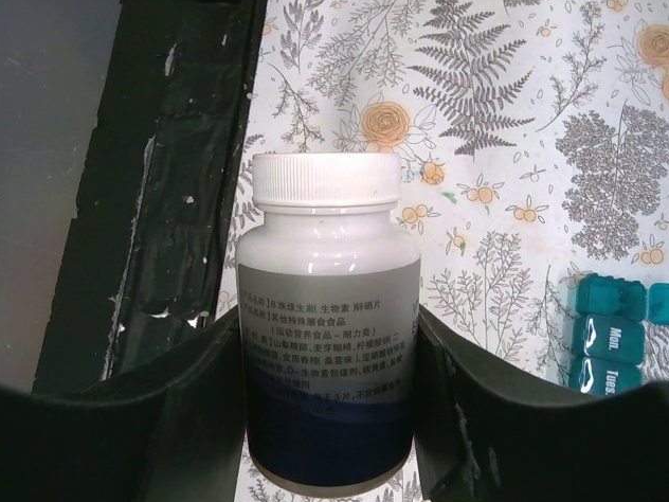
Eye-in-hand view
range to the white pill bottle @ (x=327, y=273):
9.2 cm
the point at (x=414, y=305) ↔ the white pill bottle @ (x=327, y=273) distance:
2.8 cm
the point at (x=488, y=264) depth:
31.1 cm
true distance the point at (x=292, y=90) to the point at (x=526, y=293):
24.7 cm
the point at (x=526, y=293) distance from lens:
30.5 cm
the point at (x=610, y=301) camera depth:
28.2 cm
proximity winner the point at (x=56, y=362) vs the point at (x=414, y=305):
The point at (x=414, y=305)
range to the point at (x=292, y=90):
35.0 cm
